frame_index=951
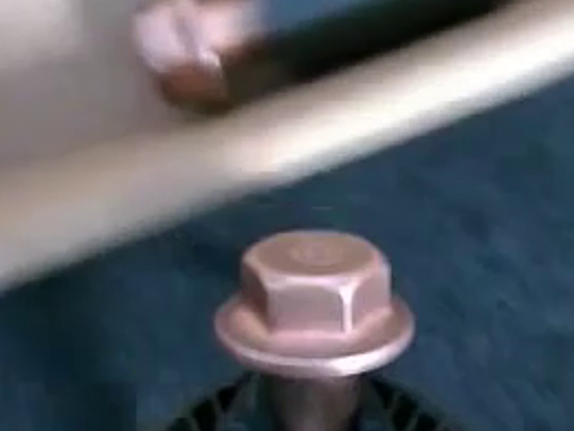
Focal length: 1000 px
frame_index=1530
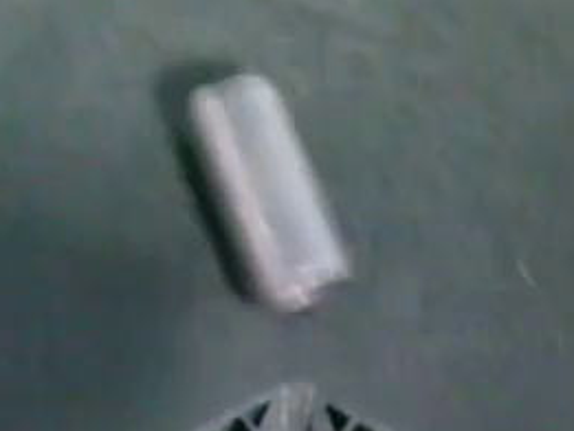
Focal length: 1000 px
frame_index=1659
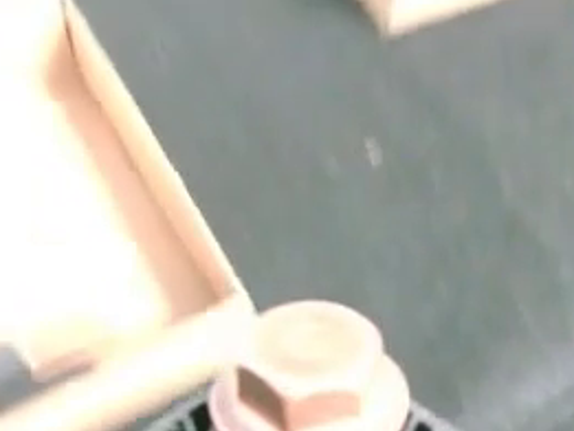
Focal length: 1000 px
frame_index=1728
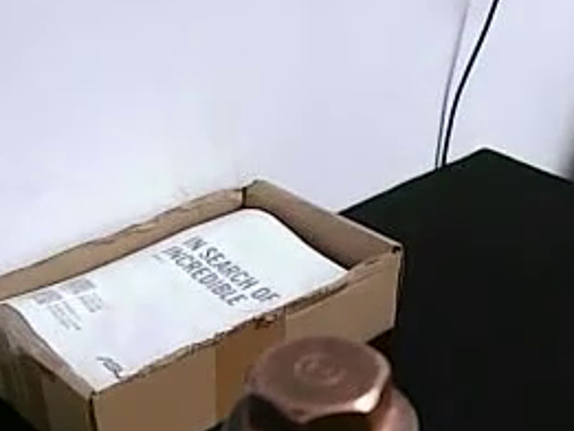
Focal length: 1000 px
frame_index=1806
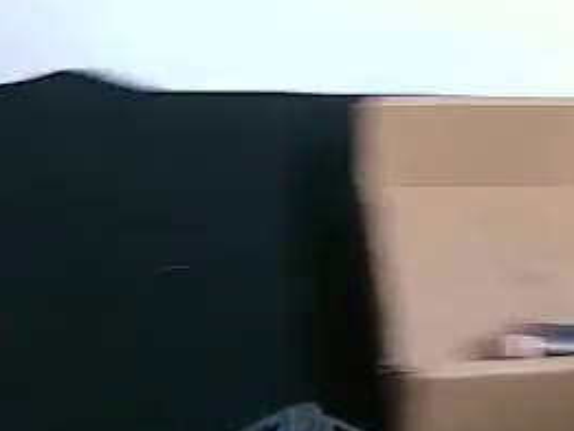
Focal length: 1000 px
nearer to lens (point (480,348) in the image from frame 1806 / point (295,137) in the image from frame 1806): Point (480,348) in the image from frame 1806.
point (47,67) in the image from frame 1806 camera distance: 44 cm.
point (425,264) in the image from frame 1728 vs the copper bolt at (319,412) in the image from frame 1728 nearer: The copper bolt at (319,412) in the image from frame 1728.
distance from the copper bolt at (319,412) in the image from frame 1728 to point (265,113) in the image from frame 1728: 46 cm.
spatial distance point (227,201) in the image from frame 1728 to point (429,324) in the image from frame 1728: 13 cm.
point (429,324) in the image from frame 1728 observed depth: 53 cm.
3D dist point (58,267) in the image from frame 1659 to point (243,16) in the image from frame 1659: 15 cm.
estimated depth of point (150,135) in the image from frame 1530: 17 cm.
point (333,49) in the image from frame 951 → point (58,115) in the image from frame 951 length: 4 cm.
